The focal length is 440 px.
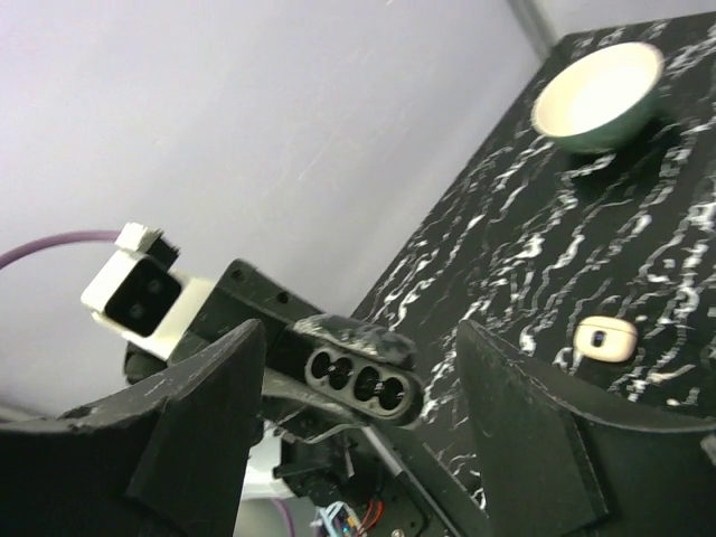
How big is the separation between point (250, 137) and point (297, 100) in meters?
0.092

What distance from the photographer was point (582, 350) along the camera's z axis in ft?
1.490

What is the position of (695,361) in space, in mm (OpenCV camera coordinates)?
(304, 81, 396)

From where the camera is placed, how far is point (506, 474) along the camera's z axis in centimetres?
9.6

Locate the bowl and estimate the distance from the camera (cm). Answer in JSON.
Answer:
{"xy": [595, 93], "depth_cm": 60.9}

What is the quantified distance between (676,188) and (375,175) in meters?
0.437

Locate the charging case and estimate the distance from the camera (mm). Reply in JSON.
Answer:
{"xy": [603, 336], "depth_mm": 441}

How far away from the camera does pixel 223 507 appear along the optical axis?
4.12 inches

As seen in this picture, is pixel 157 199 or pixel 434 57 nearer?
pixel 157 199

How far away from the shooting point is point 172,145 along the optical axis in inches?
24.15

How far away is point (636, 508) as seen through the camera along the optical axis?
55 mm

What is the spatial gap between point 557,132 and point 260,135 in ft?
1.400

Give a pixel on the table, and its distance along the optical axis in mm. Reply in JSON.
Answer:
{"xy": [625, 224], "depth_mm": 514}

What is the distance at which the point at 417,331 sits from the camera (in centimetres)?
65.1

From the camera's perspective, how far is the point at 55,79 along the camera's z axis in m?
0.531

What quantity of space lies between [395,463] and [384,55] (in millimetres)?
609

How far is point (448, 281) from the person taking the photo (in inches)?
26.13

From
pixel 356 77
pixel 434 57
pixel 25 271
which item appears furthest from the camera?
pixel 434 57

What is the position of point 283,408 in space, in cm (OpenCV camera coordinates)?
(-4.7, 8.1, 26.0)
